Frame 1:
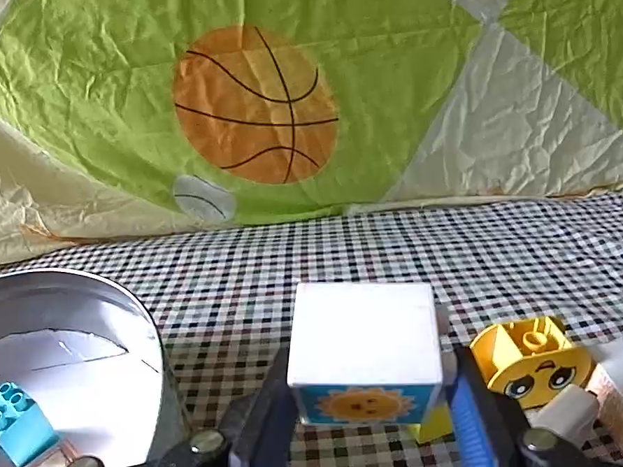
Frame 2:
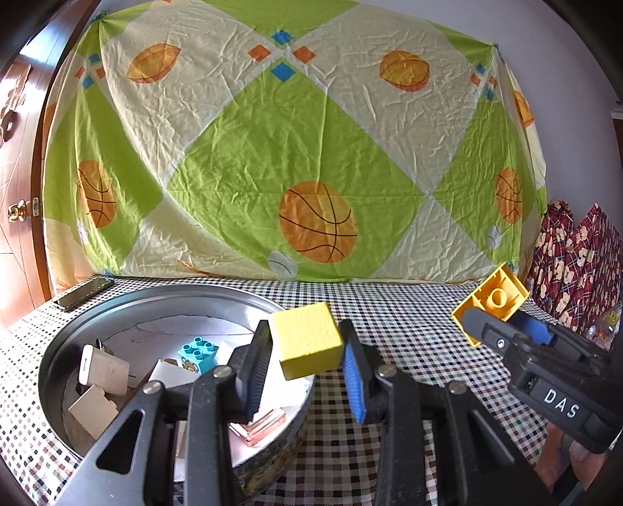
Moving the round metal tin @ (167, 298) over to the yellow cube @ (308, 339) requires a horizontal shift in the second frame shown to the right.
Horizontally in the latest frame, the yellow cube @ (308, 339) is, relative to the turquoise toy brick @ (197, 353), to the right.
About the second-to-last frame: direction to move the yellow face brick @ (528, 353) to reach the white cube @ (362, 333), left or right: left
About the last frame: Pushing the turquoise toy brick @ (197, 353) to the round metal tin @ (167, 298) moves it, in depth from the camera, farther
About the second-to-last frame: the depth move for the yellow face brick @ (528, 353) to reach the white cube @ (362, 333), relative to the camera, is closer
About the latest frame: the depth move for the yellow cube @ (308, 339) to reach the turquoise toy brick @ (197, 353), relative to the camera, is farther
